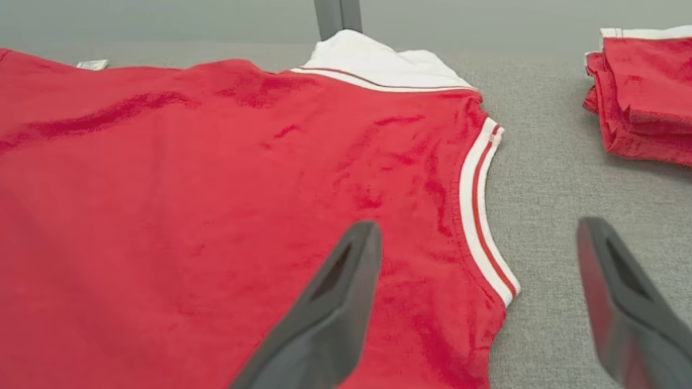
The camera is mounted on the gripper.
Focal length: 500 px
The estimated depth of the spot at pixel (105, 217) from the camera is 32.6cm.
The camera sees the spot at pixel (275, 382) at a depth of 7.4cm.
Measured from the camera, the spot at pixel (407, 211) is 29.4cm away.
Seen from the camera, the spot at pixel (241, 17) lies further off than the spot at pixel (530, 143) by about 49.7cm.
